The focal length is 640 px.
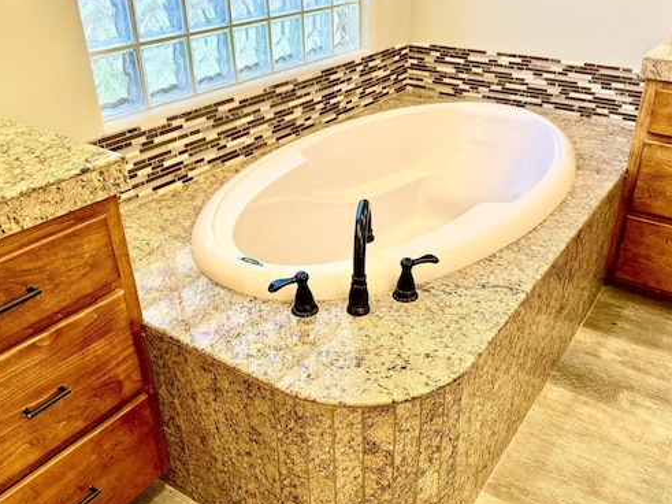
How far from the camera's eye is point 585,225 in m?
1.83

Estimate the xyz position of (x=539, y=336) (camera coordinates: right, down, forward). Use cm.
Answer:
(56, 23, 173)

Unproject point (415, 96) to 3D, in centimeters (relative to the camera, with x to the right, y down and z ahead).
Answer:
(37, -73, 297)

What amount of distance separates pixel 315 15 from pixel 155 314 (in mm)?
1495

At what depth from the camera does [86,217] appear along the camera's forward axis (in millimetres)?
1193

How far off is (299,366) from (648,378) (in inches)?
50.7

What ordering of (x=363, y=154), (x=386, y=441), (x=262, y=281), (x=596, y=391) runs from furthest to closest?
(x=363, y=154), (x=596, y=391), (x=262, y=281), (x=386, y=441)

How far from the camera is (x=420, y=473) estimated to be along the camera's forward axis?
129 cm

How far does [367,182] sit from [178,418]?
4.15ft

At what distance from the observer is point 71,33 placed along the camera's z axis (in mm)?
1634

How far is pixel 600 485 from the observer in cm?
163

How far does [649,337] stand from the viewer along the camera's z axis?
7.07 ft

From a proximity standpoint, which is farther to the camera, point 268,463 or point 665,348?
point 665,348

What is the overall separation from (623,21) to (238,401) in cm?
210

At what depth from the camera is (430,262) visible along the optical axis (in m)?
1.46

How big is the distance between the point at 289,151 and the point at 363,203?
2.83 ft

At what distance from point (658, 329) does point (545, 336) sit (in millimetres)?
673

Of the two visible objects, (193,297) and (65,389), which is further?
(193,297)

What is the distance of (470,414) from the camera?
1358 mm

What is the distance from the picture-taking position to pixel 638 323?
2226 mm

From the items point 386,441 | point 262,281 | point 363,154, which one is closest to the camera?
point 386,441

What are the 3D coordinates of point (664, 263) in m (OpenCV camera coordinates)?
(1.18, 0.04, 2.24)

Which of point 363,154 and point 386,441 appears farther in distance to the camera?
point 363,154
